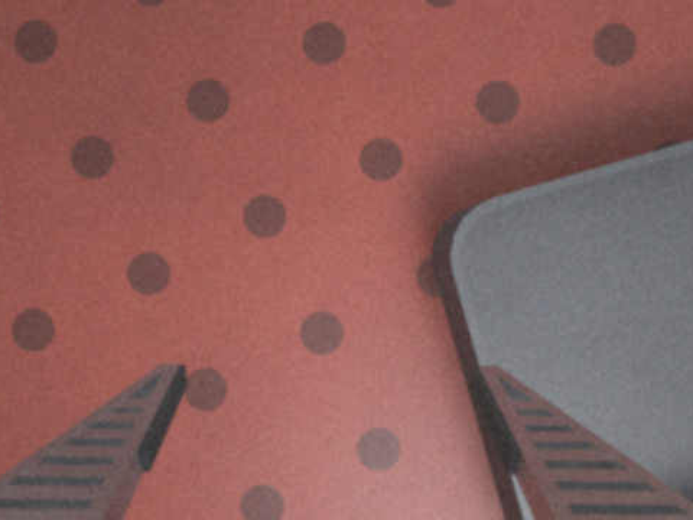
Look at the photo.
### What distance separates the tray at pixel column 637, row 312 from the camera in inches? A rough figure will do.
Depth: 10 inches.

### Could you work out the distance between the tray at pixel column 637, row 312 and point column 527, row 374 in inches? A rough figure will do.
About 2 inches apart.

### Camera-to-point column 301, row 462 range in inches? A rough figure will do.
Roughly 10 inches from the viewpoint.

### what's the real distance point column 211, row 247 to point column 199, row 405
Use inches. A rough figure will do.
That's roughly 3 inches.

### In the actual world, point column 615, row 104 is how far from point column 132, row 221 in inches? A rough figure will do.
Looks like 9 inches.

